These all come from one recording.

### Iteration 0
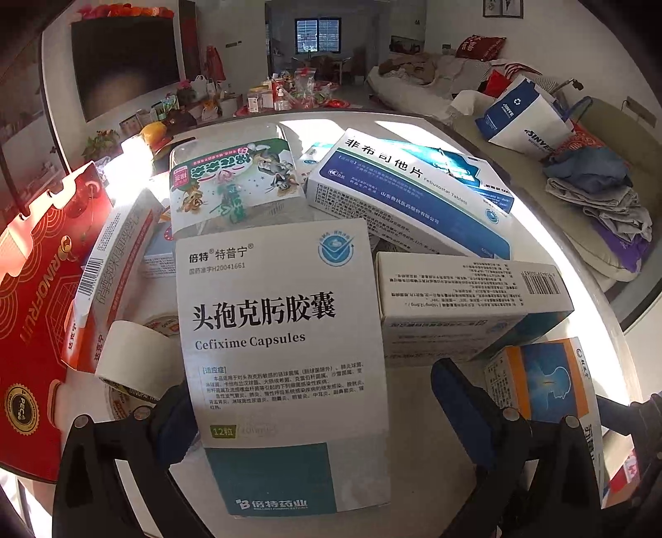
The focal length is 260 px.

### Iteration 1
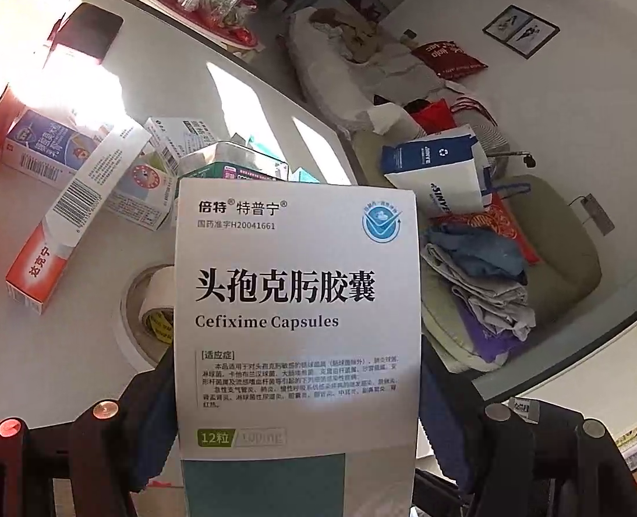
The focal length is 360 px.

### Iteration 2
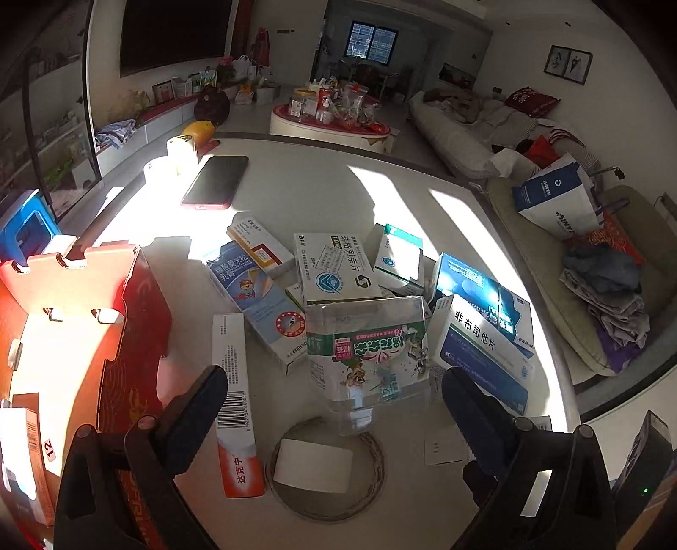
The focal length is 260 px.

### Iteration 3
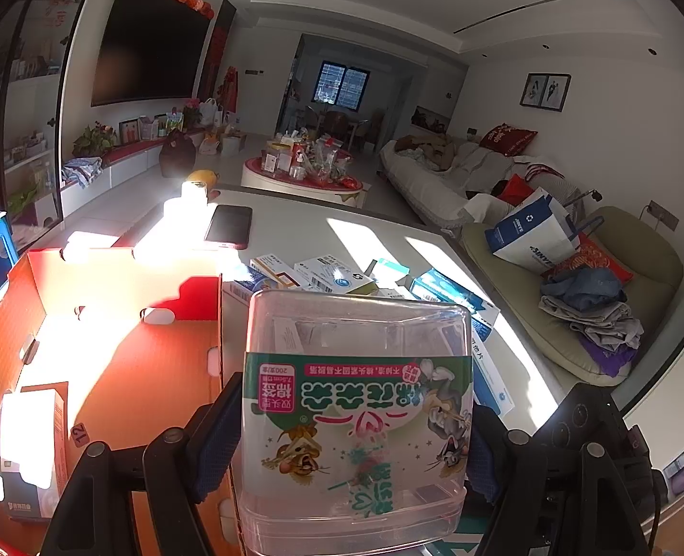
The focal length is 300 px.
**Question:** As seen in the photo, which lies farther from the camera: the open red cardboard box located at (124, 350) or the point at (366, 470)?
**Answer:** The open red cardboard box located at (124, 350).

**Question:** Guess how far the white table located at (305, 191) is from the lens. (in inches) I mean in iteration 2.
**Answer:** ~15.3 in.

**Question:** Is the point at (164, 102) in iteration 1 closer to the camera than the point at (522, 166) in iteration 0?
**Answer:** Yes.

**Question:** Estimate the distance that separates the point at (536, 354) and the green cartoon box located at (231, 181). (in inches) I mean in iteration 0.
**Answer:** ~7.3 in.

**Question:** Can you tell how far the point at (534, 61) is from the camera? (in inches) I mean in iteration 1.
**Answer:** ~80.4 in.

